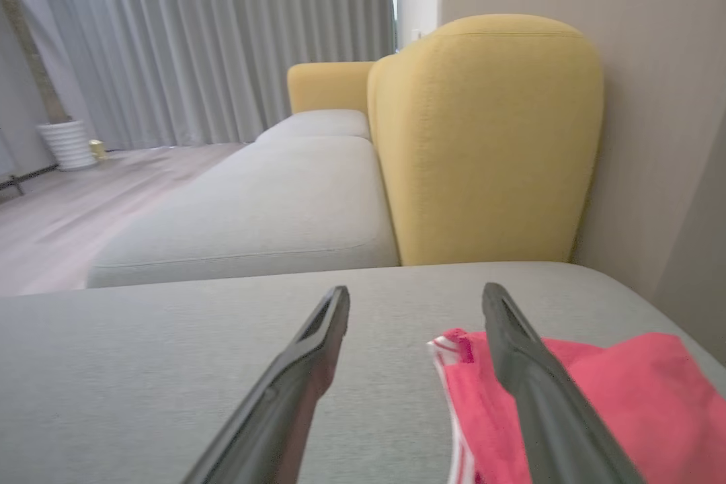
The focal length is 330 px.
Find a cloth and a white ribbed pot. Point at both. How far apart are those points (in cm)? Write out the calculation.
Cloth: pixel (690, 442), depth ≈ 18.1 cm
White ribbed pot: pixel (65, 136), depth ≈ 254.2 cm
Offset in the image plane ≈ 318.2 cm
Depth offset = 254.2 - 18.1 = 236.1 cm
Distance = √(offset in the image plane² + depth offset²) = √(318.2² + 236.1²) = 396.2 cm
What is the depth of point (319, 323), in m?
0.093
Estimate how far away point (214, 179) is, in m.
0.869
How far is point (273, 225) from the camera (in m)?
0.623
